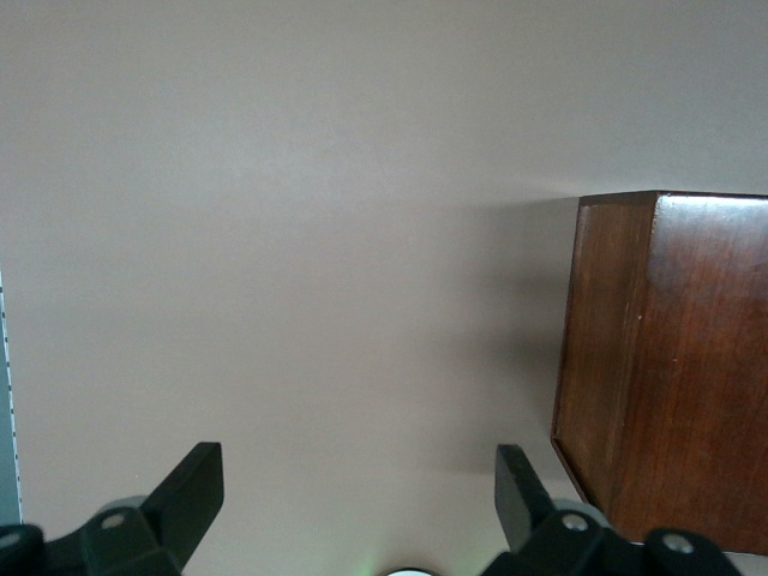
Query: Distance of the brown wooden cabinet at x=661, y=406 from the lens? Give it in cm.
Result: about 43.3 centimeters
